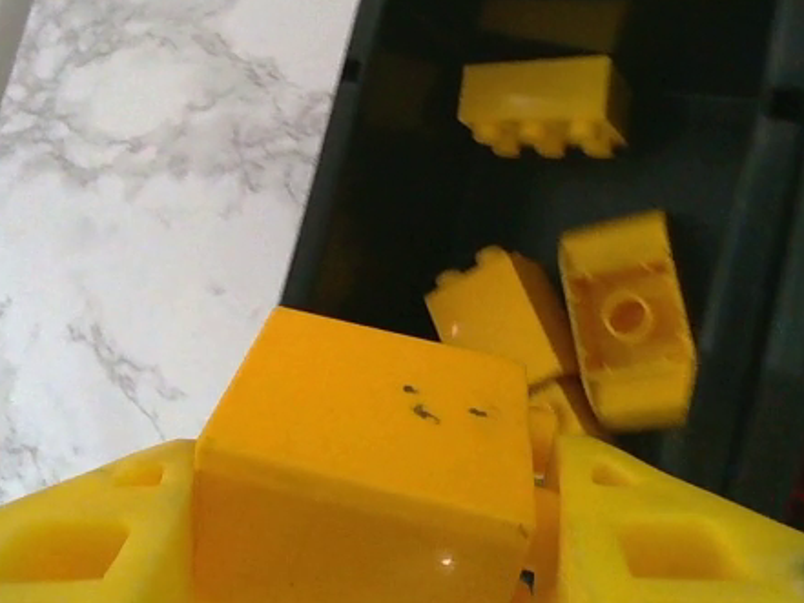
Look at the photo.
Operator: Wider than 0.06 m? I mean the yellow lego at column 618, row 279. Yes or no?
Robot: No.
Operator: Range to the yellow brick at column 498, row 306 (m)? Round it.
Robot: 0.22 m.
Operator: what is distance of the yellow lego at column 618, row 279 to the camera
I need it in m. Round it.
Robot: 0.21 m.
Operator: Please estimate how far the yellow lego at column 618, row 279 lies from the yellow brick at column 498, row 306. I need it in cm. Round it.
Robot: 4 cm.
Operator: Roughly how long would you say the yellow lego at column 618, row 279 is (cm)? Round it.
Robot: 6 cm.
